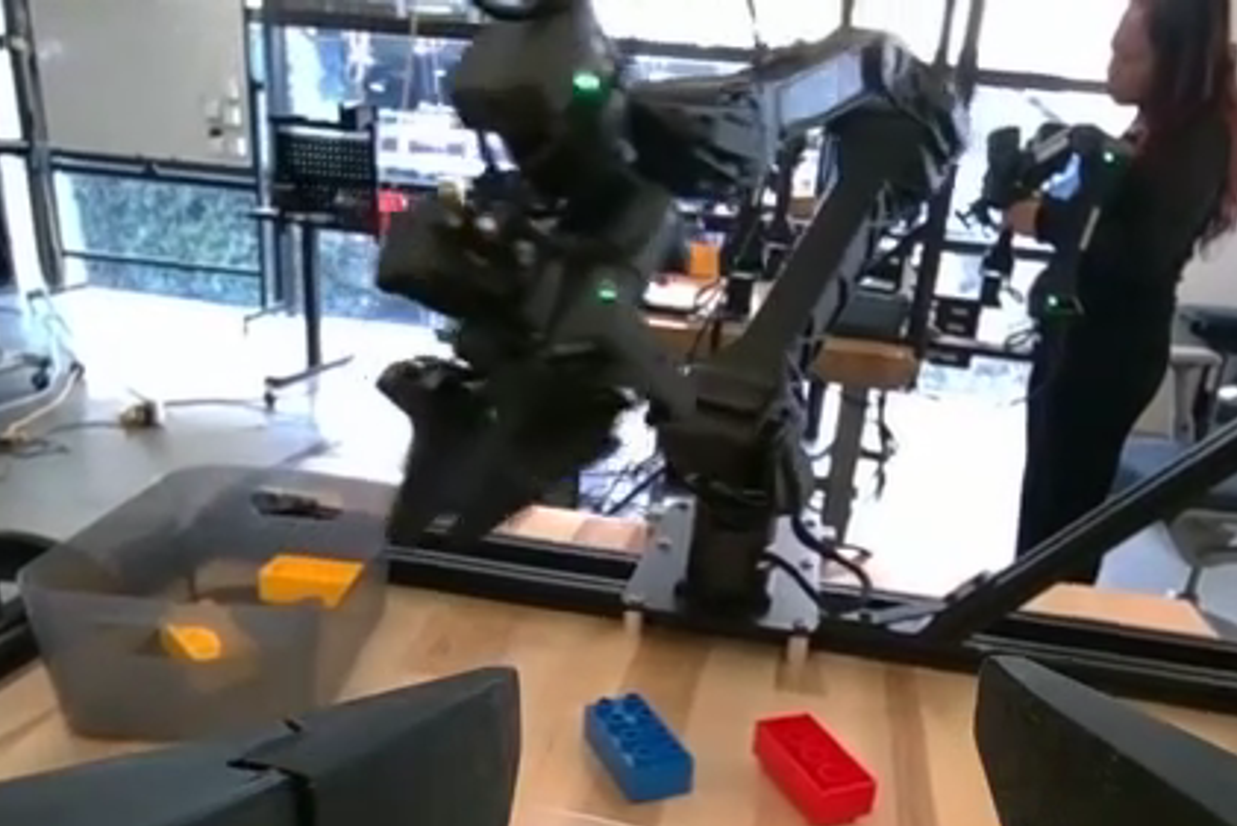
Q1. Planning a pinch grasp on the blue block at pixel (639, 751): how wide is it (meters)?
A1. 0.035 m

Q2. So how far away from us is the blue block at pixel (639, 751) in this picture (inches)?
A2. 18.4 in

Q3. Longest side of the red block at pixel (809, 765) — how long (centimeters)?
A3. 7.1 cm

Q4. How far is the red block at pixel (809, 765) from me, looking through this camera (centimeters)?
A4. 47.2 cm

